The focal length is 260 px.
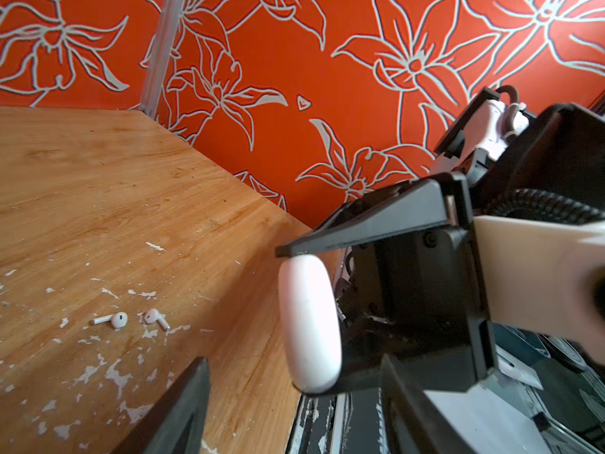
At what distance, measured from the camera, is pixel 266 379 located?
0.35 metres

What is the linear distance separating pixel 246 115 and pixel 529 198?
741mm

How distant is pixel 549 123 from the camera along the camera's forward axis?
0.525ft

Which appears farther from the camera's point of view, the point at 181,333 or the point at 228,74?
the point at 228,74

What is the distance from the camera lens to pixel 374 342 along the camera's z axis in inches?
5.67

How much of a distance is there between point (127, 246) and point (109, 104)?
54.2 centimetres

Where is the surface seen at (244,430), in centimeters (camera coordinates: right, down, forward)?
(-6.4, 20.4, 29.1)

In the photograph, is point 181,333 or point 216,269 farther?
point 216,269

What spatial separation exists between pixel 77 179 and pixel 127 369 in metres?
0.34

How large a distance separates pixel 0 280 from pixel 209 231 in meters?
0.28

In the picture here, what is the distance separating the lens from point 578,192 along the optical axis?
0.491ft

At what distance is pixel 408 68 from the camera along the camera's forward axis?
0.64 meters

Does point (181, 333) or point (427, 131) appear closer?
point (181, 333)

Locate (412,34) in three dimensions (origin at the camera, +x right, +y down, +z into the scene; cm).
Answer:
(25.6, -42.0, 61.2)

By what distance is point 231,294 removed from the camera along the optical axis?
0.42m

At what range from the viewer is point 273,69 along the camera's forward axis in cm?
71.0

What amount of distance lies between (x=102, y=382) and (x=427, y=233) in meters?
0.32

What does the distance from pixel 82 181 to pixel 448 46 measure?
794 mm

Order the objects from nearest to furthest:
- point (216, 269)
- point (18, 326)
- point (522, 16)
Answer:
1. point (18, 326)
2. point (216, 269)
3. point (522, 16)

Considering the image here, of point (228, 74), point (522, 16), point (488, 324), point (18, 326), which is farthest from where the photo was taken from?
point (228, 74)

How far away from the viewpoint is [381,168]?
0.73 m

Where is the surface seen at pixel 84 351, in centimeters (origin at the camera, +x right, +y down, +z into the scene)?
(-22.4, 11.9, 26.6)

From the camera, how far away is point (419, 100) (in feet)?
2.15
